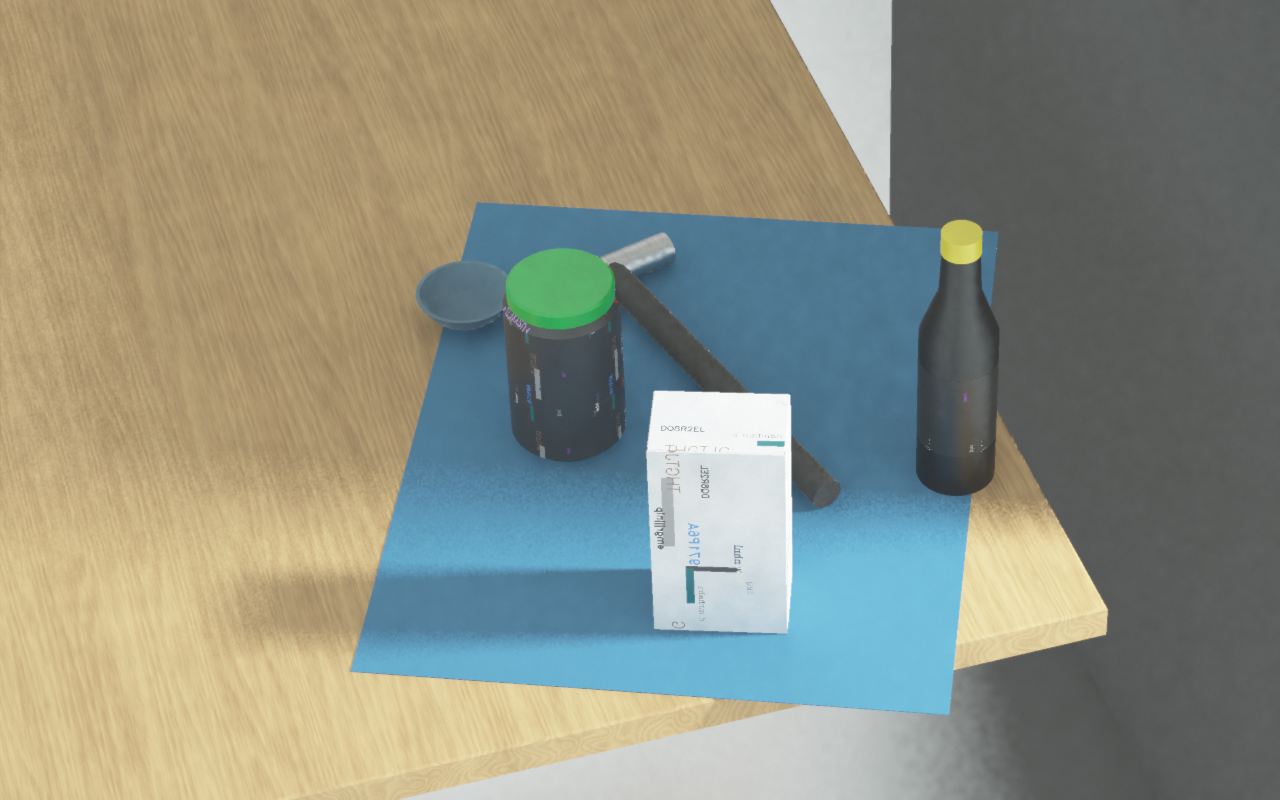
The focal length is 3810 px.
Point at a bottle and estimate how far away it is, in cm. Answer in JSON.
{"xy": [957, 372], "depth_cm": 280.4}
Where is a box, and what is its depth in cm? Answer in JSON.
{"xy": [720, 511], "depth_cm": 270.4}
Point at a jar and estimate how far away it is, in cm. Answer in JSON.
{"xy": [564, 355], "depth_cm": 285.1}
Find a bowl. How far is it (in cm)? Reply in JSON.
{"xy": [462, 294], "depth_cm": 308.0}
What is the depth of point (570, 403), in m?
2.883
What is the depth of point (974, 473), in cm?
287.3
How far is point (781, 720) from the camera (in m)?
3.858
